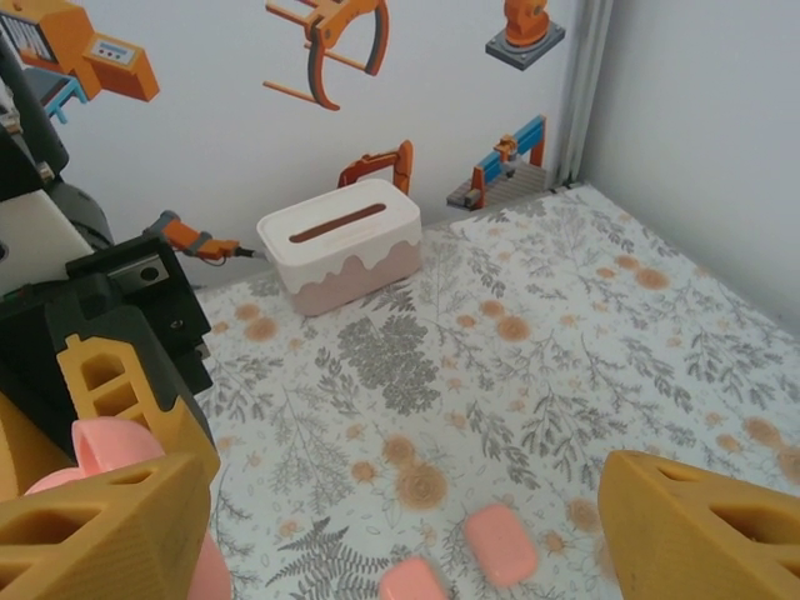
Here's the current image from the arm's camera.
the pink case at [498, 540] offset above or below gripper aim (wrist camera): 27.4cm down
jaw tips to the pink case at [498, 540] forward along the gripper's axis: 19.6cm
the pink case at [498, 540] sideways distance from gripper: 7.7cm right
